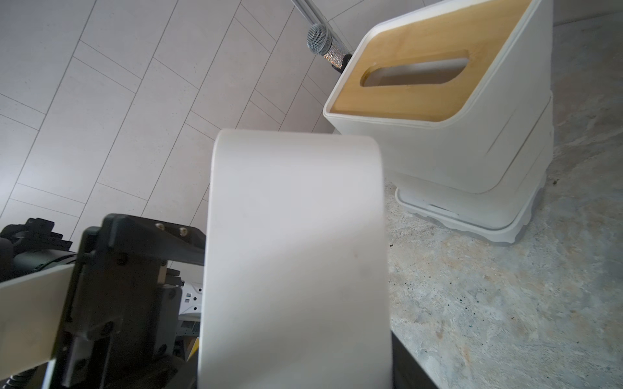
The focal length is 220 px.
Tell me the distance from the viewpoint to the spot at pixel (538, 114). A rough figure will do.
0.22 m.

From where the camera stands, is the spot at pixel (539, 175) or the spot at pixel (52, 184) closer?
The spot at pixel (539, 175).

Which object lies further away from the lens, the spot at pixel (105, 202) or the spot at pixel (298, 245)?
The spot at pixel (105, 202).

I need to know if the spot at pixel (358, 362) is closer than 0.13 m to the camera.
Yes.

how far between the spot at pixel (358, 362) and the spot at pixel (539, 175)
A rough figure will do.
0.39 m.

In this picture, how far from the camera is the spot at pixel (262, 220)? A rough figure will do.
0.06 m.

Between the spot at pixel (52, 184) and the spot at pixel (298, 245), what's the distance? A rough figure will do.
0.78 m.

